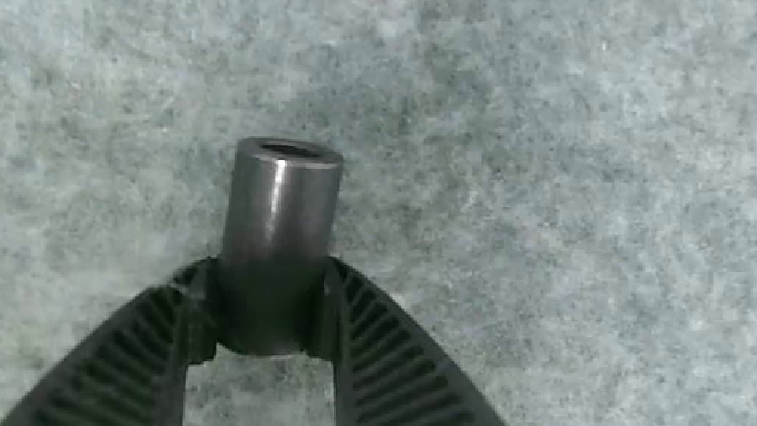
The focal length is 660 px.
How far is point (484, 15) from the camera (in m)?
0.146
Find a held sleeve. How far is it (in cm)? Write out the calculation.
Pixel: (280, 216)
Opposite edges: (258, 355), (291, 140)
Apparent span = √((291 - 258)² + (355 - 140)²) = 218 px
Real span ≈ 4.0 cm
Distance = focal length × real span / apparent span = 660 × 4.0 / 218 = 12.1 cm
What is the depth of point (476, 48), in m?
0.146
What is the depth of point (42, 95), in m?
0.132
